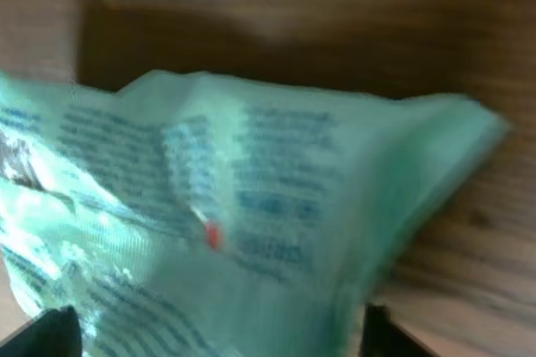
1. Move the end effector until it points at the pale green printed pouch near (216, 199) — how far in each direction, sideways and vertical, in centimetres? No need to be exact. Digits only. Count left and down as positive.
(+0, -3)
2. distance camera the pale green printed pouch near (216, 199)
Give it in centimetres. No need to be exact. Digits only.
9
